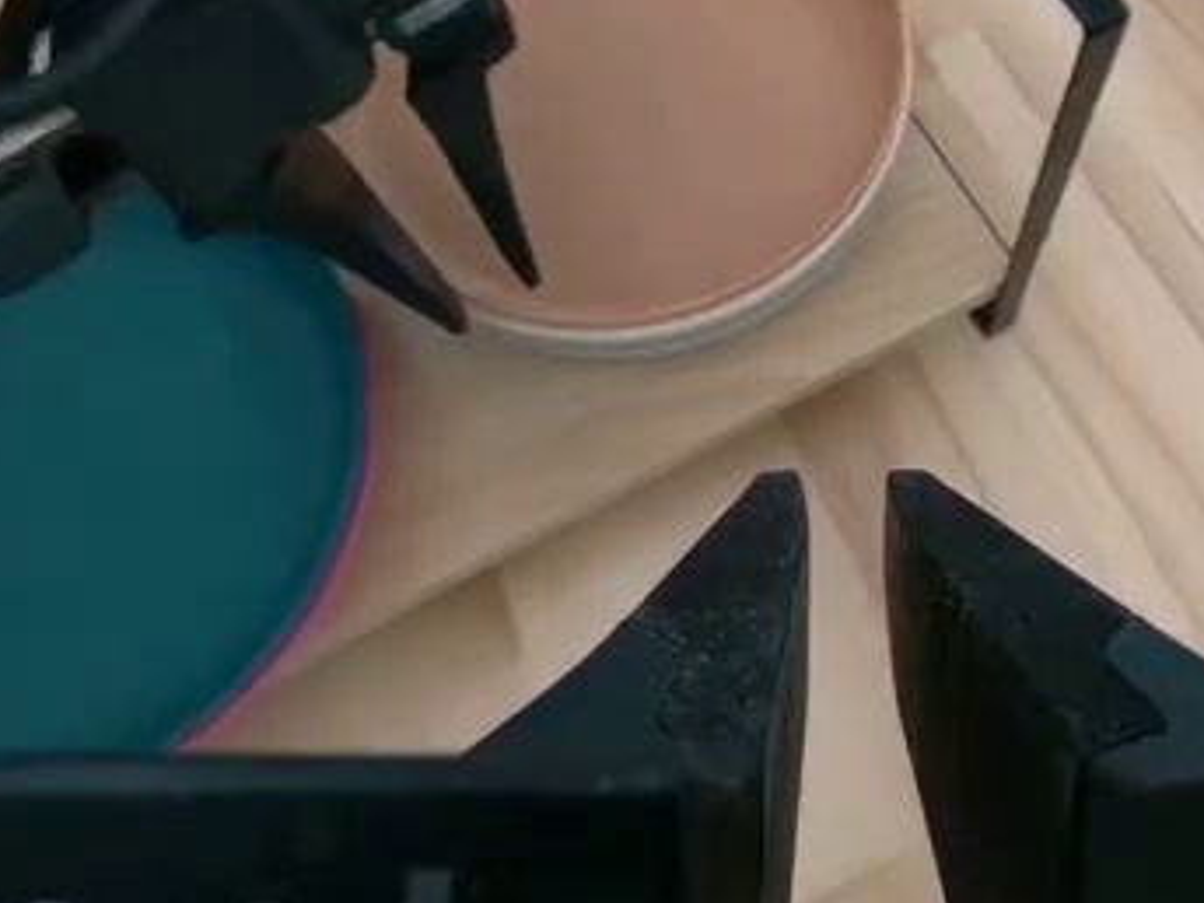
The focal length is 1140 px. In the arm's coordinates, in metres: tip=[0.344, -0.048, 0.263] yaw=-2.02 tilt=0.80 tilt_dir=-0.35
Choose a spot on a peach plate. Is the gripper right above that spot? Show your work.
Peach plate: pixel (684, 68)
Spot straight below the gripper: (868, 744)
Offset right in the image ≈ -0.053 m
Offset up in the image ≈ 0.203 m
Image right, in the arm's axes = (cos(yaw), sin(yaw)) = (cos(-2.02), sin(-2.02)) = (-0.434, -0.901)
Image up, in the arm's axes = (-sin(yaw), cos(yaw)) = (0.901, -0.434)
Move = offset right · image right + offset up · image up = -0.053 · (-0.434, -0.901) + 0.203 · (0.901, -0.434) = (0.206, -0.040) m
Goal = tip + move = (0.344, -0.048) + (0.206, -0.040) = (0.550, -0.088) m
Length of the move = √(0.206² + (-0.040)²) = 0.210 m
Lined up (within 0.02 m)? 0.210 ≥ 0.02, so no
